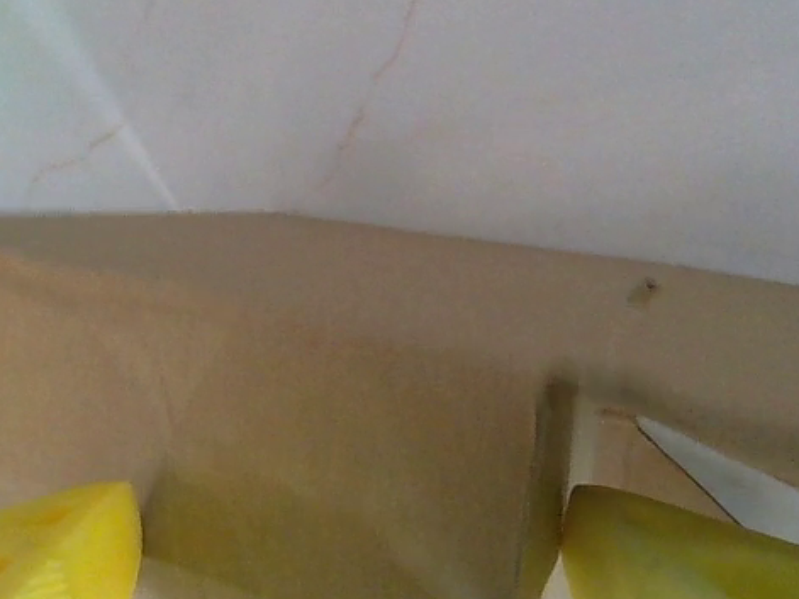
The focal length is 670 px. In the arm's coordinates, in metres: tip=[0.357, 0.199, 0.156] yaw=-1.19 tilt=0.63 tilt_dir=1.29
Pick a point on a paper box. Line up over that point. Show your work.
Paper box: at (348, 413)
Spot straight below the gripper: (352, 516)
Gap right in the image ≈ 0.009 m
Gap up in the image ≈ 0.021 m
Image right, in the arm's axes = (cos(yaw), sin(yaw)) = (cos(-1.19), sin(-1.19)) = (0.372, -0.928)
Image up, in the arm's axes = (-sin(yaw), cos(yaw)) = (0.928, 0.372)
Move = gap right × image right + gap up × image up = 0.009 × (0.372, -0.928) + 0.021 × (0.928, 0.372) = (0.023, -0.001) m
New position = tip + move = (0.357, 0.199) + (0.023, -0.001) = (0.380, 0.198) m
Length of the move = √(0.023² + (-0.001)²) = 0.023 m
Lined up to begin with (within 0.02 m)? 0.023 ≥ 0.02, so no
